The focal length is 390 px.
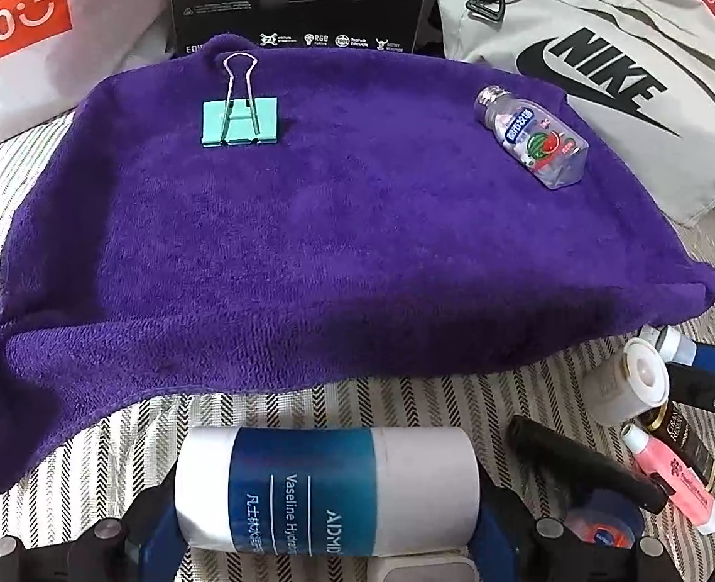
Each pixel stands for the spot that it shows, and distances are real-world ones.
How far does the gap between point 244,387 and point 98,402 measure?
0.174 ft

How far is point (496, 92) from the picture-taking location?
8.97 inches

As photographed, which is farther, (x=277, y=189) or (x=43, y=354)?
(x=277, y=189)

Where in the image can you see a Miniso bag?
(12, 15)

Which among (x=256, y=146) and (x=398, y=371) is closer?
(x=398, y=371)

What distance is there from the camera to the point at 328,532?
77mm

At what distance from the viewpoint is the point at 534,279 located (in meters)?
0.169

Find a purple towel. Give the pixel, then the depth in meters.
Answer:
(321, 228), 0.166 meters

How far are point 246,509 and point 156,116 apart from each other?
0.226 meters

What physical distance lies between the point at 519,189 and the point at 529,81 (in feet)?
0.412

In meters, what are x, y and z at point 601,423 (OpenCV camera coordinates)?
(0.107, 0.052, 0.136)

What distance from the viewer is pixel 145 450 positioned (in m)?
0.107

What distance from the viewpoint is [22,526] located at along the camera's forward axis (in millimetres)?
79

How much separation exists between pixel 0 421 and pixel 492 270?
0.202 m

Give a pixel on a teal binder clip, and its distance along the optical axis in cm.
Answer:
(239, 120), 19.2 cm

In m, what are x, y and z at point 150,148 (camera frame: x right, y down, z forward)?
(-0.117, -0.087, 0.191)

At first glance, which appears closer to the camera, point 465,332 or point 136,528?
point 136,528

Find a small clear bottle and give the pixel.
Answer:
(536, 138)

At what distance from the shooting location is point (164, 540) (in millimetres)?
66

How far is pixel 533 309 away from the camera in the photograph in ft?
0.386

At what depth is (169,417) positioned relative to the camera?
0.114 m
